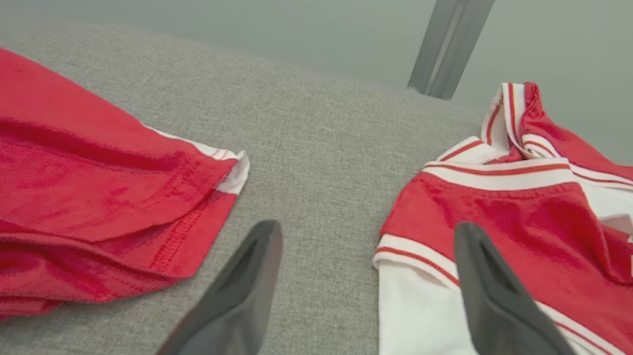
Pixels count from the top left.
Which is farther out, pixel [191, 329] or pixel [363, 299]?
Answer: Pixel [363, 299] sits farther back.
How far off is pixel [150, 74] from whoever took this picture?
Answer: It's about 31.3 cm away.
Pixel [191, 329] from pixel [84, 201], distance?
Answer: approx 14.0 cm
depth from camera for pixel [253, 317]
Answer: 8.3 cm, roughly.
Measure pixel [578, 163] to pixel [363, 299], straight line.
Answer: approx 21.7 cm
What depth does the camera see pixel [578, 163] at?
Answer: Depth: 30.3 cm.
